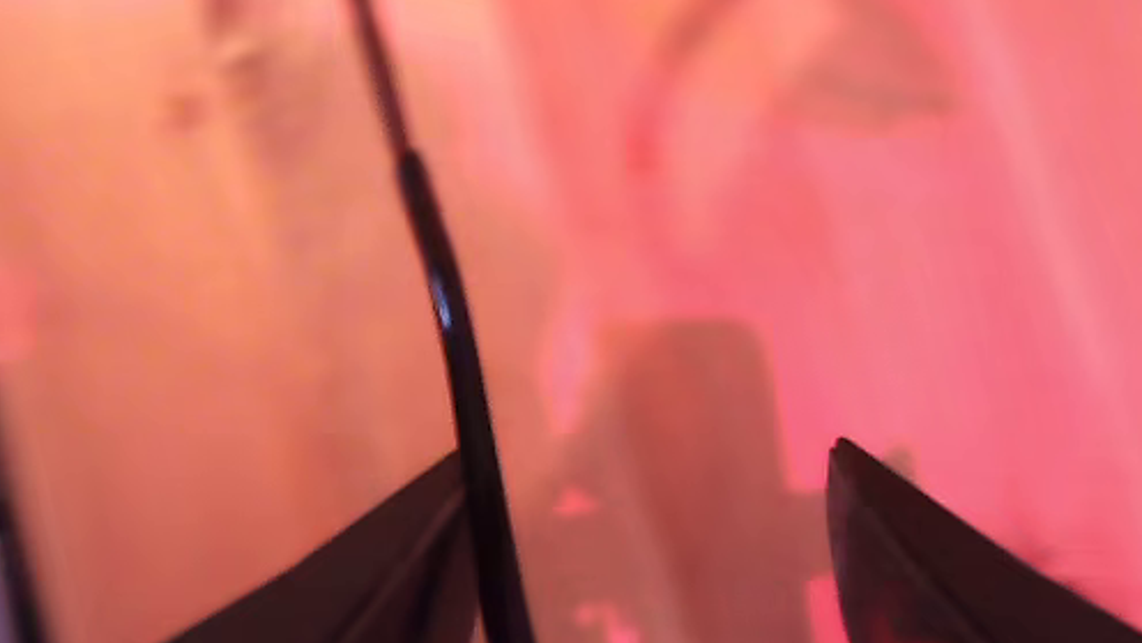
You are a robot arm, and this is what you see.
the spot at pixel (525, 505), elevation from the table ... 0 mm
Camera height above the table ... 170 mm
